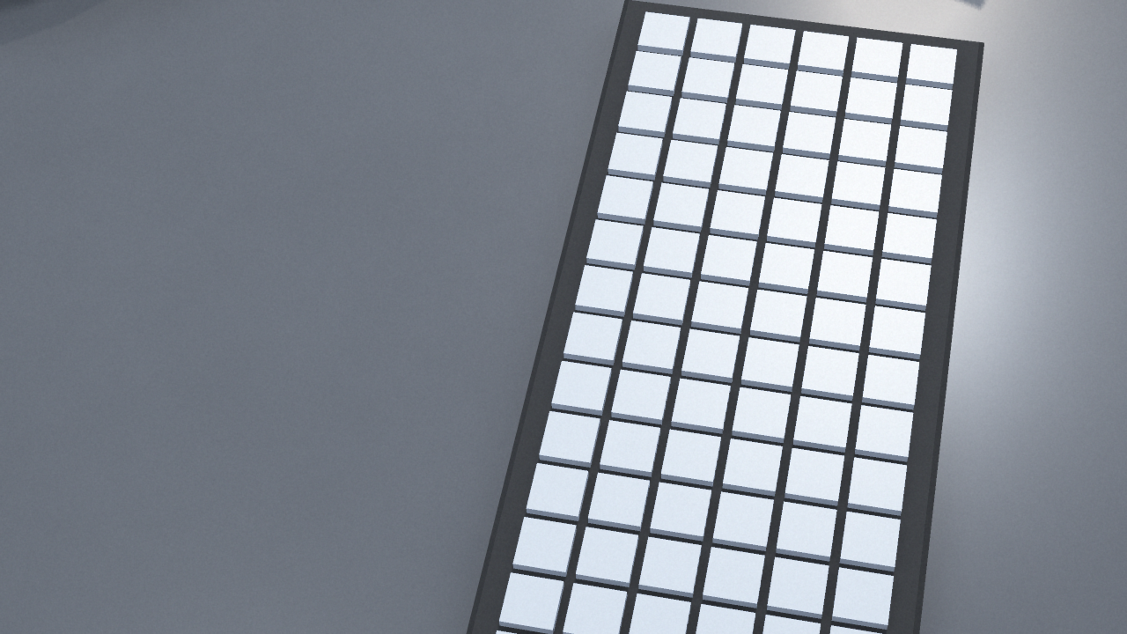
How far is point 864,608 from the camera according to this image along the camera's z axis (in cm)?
57.1

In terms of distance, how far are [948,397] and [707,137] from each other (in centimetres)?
12.2

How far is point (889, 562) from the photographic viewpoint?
0.579m

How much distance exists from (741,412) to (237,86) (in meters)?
0.234

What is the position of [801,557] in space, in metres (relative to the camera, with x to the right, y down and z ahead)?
(0.071, 0.072, 0.585)

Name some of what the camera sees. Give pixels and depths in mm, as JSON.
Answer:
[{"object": "keyboard", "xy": [744, 337], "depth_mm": 630}]

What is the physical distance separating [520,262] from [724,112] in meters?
0.088

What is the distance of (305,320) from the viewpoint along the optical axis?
25.88 inches

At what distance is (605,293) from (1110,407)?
165mm

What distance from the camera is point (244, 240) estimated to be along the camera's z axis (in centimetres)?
67.7

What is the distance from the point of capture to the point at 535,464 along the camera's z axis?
606mm

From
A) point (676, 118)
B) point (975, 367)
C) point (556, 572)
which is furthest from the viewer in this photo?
point (676, 118)

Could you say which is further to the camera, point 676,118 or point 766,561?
point 676,118

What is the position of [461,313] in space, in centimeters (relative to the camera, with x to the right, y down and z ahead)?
(-3.4, -0.1, 65.7)

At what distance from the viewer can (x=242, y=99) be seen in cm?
71.4

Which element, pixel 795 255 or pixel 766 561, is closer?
pixel 766 561

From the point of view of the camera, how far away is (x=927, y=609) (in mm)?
589

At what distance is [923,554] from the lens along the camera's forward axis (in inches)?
23.00
